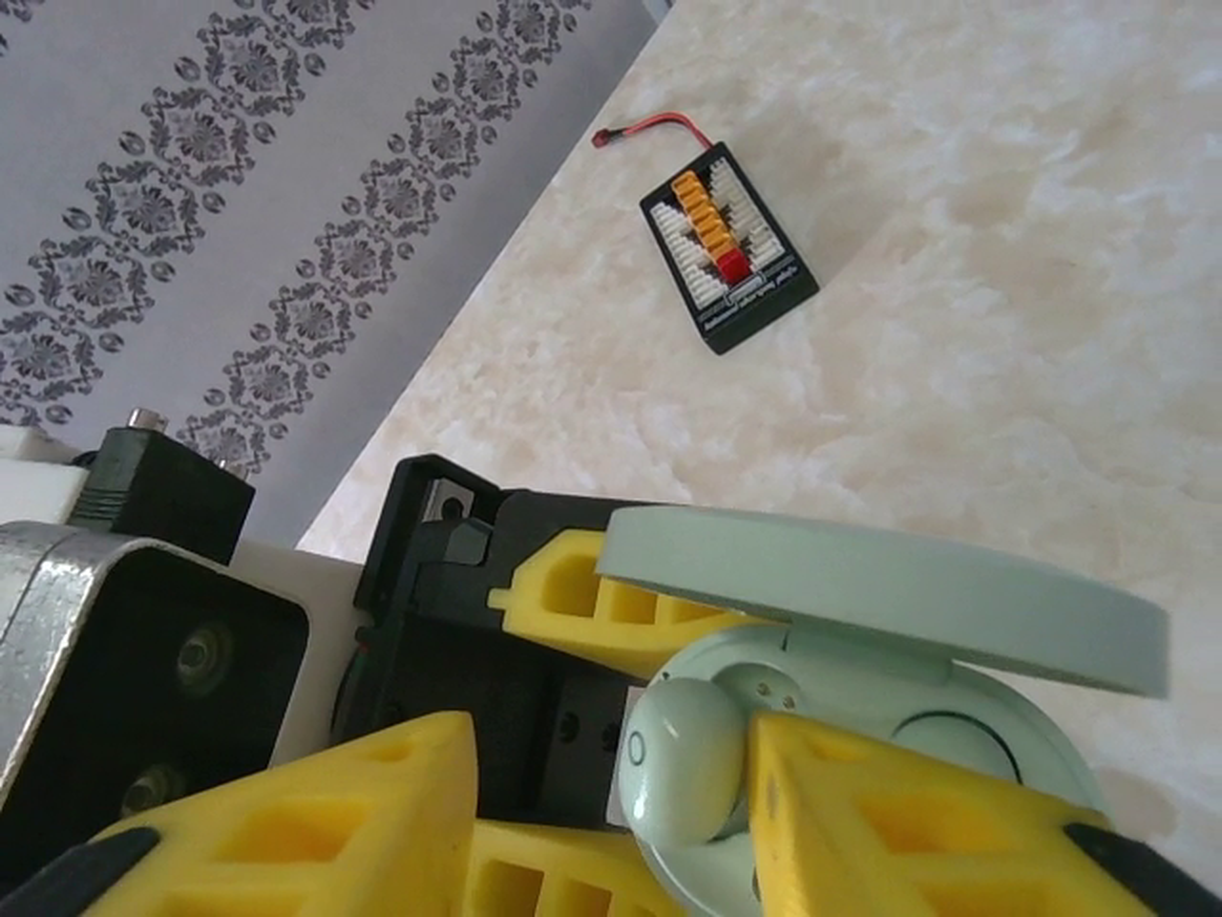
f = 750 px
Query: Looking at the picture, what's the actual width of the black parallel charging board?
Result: 65 mm.
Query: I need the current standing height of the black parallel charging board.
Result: 26 mm.
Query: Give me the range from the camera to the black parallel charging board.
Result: 423 mm.
